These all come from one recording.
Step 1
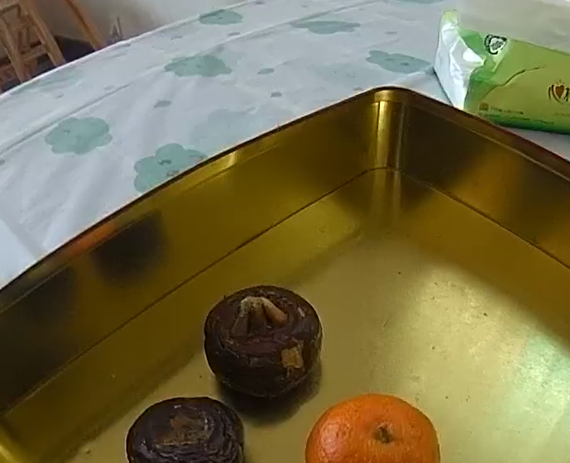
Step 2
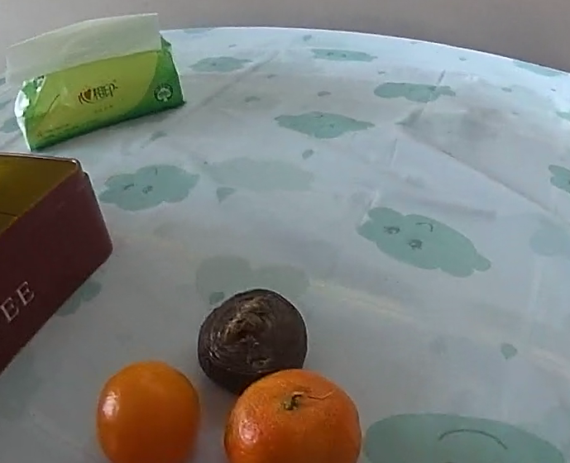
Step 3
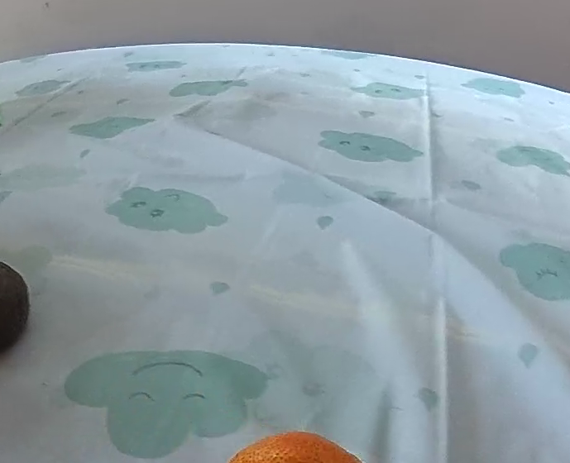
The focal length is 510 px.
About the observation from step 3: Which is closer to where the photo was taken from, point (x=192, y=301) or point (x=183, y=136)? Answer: Point (x=192, y=301)
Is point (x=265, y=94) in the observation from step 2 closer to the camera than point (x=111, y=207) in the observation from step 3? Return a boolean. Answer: False
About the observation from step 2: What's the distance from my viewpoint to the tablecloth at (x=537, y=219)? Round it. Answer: 25 cm
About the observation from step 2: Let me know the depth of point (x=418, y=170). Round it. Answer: 30 cm
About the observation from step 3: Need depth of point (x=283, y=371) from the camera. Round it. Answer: 17 cm
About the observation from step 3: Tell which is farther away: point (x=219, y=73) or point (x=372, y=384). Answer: Point (x=219, y=73)
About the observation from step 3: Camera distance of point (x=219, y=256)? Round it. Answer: 22 cm
